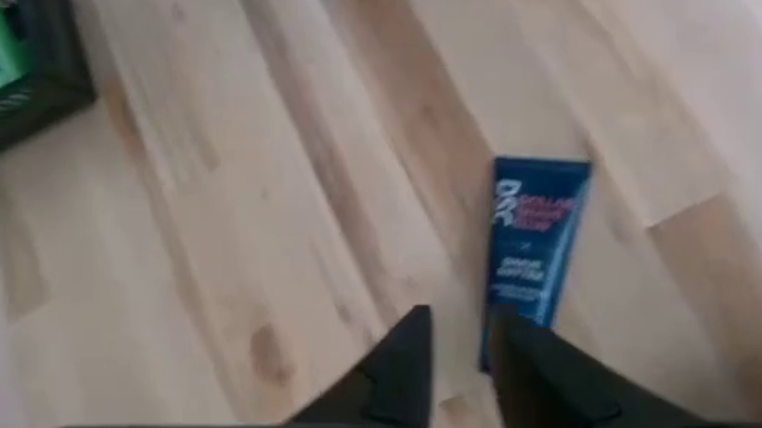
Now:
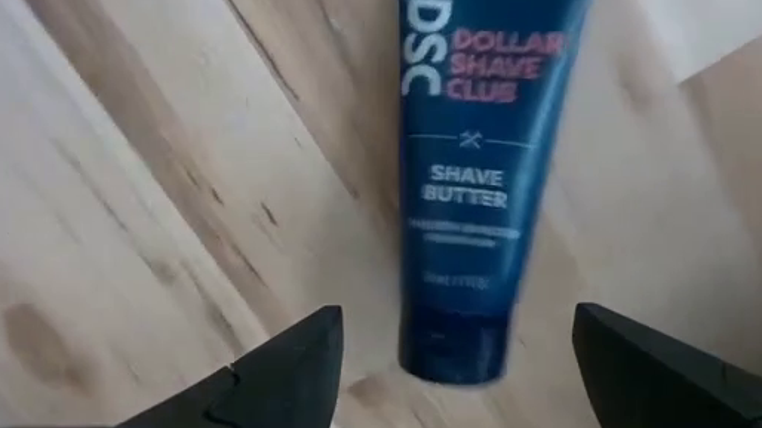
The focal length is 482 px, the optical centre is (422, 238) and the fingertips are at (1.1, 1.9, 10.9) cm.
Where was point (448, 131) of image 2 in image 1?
[514, 241]
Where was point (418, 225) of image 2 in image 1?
[495, 288]
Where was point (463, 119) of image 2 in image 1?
[522, 236]
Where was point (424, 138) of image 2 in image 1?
[501, 244]
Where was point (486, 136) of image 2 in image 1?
[533, 245]
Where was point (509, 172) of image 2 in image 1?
[545, 262]
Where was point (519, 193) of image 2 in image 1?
[551, 273]
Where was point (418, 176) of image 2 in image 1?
[497, 263]
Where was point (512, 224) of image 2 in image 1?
[545, 289]
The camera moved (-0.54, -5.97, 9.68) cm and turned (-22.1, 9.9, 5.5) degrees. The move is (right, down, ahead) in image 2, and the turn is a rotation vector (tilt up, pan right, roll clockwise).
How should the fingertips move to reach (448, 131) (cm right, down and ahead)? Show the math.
Same point in image 1: (514, 241)
Lens distortion: small
With the camera's turn undone = (514, 241) rotated by (22.1, -9.9, -5.5) degrees = (423, 42)
Parallax in y = 42 - 131 = -89 px
Pixels from centre = 42 - 238 = -196 px
Depth = (focal length * move down - pixels from centre * move ahead) / parallax = (482 * (-5.97) - (-196) * 9.68) / (-89) = (-2877.54 - (-1897.28)) / (-89) = -980.26 / (-89) = 11.0 cm
Right of the camera = (x - centre x) * depth / focal length = (448 - 422) * 11.0 / 482 = 0.6 cm
Down from the camera = (y - centre y) * depth / focal length = (131 - 238) * 11.0 / 482 = -2.4 cm
Offset = (right, down, depth) - fingertips = (0.6, -2.4, 11.0) - (1.1, 1.9, 10.9) = (-0.5, -4.3, 0.1) cm
Would closing now pinch that exact spot? no
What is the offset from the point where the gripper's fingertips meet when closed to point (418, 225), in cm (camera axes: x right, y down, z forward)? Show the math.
Same point in image 1: (495, 288)
Lens distortion: small
With the camera's turn undone = (495, 288) rotated by (22.1, -9.9, -5.5) degrees = (407, 95)
Parallax in y = 95 - 225 = -130 px
Pixels from centre = 95 - 238 = -143 px
Depth = (focal length * move down - pixels from centre * move ahead) / parallax = (482 * (-5.97) - (-143) * 9.68) / (-130) = (-2877.54 - (-1384.24)) / (-130) = -1493.3 / (-130) = 11.5 cm
Right of the camera = (x - centre x) * depth / focal length = (418 - 422) * 11.5 / 482 = -0.1 cm
Down from the camera = (y - centre y) * depth / focal length = (225 - 238) * 11.5 / 482 = -0.3 cm
Offset = (right, down, depth) - fingertips = (-0.1, -0.3, 11.5) - (1.1, 1.9, 10.9) = (-1.2, -2.2, 0.6) cm
Would closing now pinch that exact spot? no
